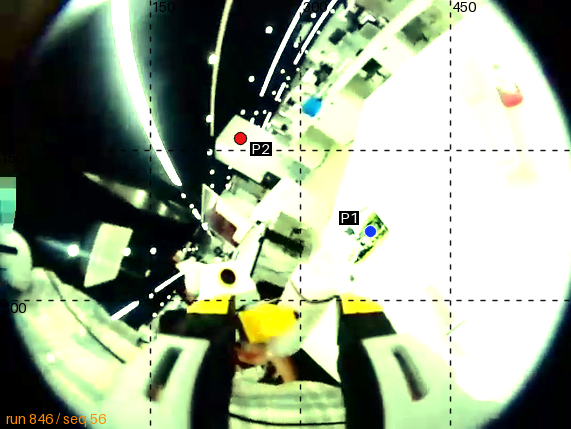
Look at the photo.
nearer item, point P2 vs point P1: Point P1
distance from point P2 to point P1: 4.82 metres
